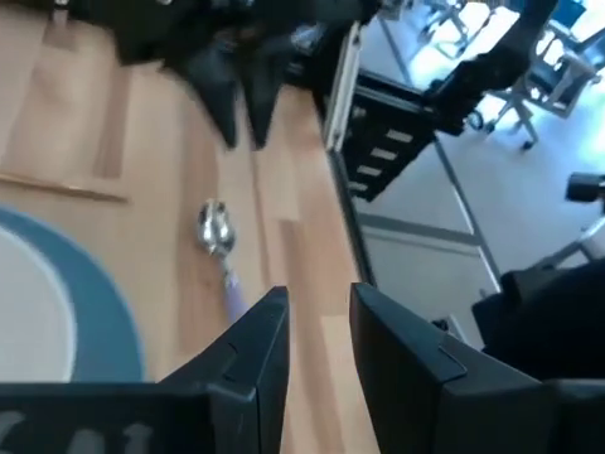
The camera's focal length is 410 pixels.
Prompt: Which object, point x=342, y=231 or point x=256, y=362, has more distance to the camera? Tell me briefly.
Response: Point x=342, y=231 is the farther one.

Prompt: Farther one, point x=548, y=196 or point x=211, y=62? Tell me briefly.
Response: The farther one is point x=548, y=196.

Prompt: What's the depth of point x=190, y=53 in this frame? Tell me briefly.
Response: 284 mm from the camera.

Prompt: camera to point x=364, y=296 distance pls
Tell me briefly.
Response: Approximately 97 mm.

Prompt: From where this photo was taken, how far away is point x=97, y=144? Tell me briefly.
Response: The camera is 357 mm from point x=97, y=144.

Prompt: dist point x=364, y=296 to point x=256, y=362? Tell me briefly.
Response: About 40 mm apart.

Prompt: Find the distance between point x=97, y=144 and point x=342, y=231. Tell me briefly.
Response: About 254 mm.

